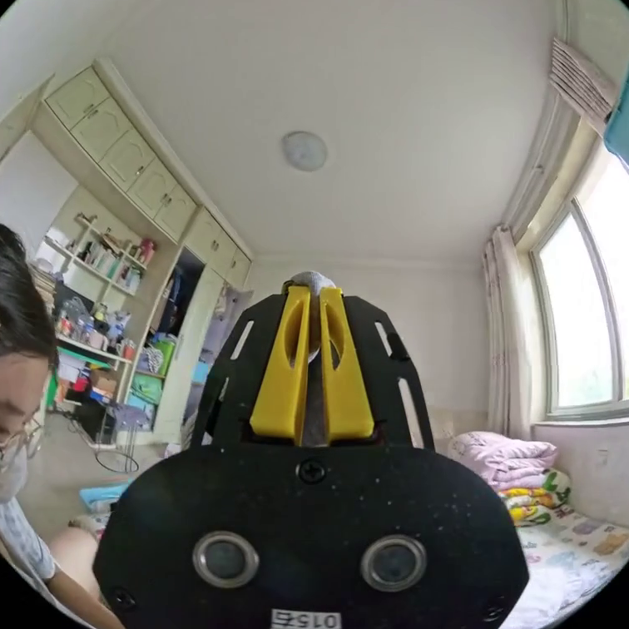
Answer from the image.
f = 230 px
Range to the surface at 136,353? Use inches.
99.4 inches

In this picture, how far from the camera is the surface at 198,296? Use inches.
137.8 inches

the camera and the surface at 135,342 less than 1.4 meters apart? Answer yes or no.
No

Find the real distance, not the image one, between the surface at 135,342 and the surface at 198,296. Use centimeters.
125.1 centimeters

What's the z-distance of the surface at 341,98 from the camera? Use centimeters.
169.6 centimeters

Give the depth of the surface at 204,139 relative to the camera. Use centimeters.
221.3 centimeters

